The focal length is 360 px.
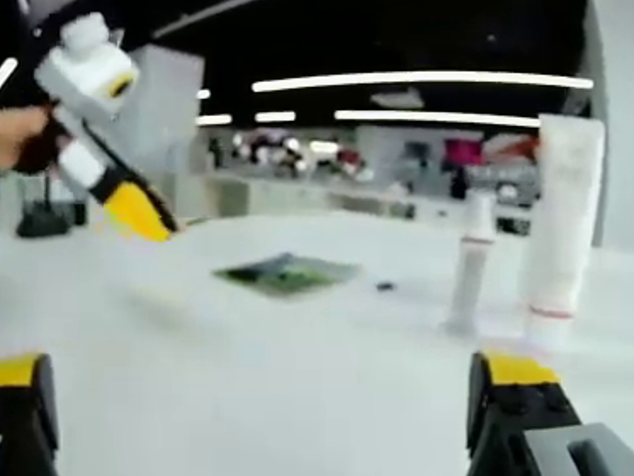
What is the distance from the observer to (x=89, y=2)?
1.970ft

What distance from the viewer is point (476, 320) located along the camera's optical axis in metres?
0.32

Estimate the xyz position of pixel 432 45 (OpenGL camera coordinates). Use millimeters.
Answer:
(1483, 2269, -3773)

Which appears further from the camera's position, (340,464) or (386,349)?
(386,349)

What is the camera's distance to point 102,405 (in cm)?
14.8

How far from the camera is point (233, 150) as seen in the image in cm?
506.3

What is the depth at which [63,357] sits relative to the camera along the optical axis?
177mm

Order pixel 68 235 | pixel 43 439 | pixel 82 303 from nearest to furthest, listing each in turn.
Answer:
pixel 43 439 < pixel 82 303 < pixel 68 235

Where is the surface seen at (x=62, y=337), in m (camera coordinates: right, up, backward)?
(-0.172, -0.075, -0.198)

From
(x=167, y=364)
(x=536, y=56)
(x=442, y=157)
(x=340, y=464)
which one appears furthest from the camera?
(x=442, y=157)

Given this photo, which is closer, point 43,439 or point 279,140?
point 43,439

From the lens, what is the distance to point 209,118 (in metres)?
5.19

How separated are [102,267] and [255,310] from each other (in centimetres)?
19.6

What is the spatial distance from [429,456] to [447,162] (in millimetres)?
5103

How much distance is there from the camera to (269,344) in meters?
0.26

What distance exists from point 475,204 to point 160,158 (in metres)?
4.40

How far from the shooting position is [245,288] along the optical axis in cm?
36.9

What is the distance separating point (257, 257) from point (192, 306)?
0.21 meters

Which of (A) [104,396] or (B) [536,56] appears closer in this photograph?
(A) [104,396]

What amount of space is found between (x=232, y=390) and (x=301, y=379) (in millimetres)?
44

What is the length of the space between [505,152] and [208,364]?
17.921ft

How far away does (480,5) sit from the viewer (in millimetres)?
2717

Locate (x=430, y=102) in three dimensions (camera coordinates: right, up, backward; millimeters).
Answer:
(1746, 1947, -4920)
